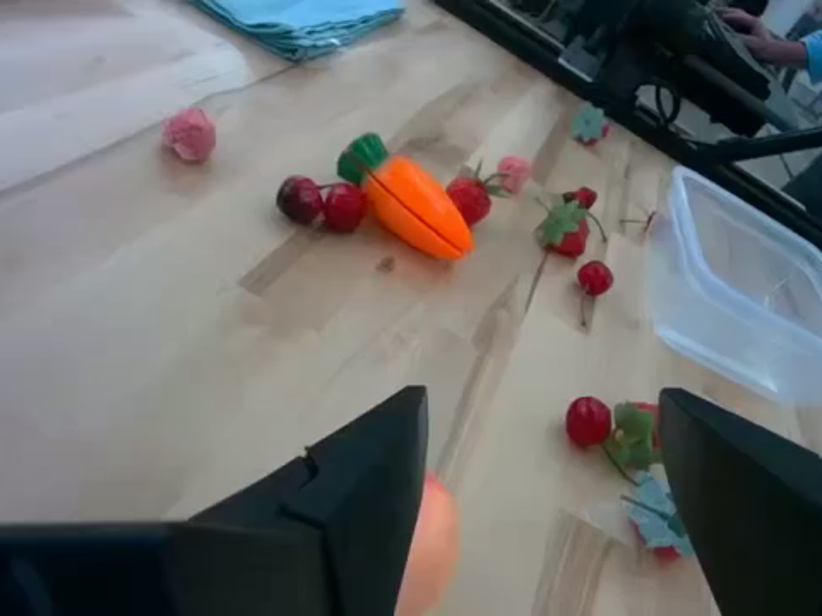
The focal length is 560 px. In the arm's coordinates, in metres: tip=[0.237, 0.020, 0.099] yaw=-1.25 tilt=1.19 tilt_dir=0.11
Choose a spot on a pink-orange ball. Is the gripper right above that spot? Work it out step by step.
Pink-orange ball: pixel (434, 539)
Where the gripper would land: (349, 613)
Offset right in the picture ≈ 0.016 m
Offset up in the picture ≈ 0.016 m
Picture right, in the arm's axes = (cos(yaw), sin(yaw)) = (cos(-1.25), sin(-1.25)) = (0.315, -0.949)
Picture up, in the arm's axes = (-sin(yaw), cos(yaw)) = (0.949, 0.315)
Move = offset right × picture right + offset up × picture up = 0.016 × (0.315, -0.949) + 0.016 × (0.949, 0.315) = (0.020, -0.010) m
New position = tip + move = (0.237, 0.020) + (0.020, -0.010) = (0.257, 0.010) m
Distance to move = √(0.020² + (-0.010)²) = 0.022 m
Lined up (within 0.02 m)? 0.022 ≥ 0.02, so no
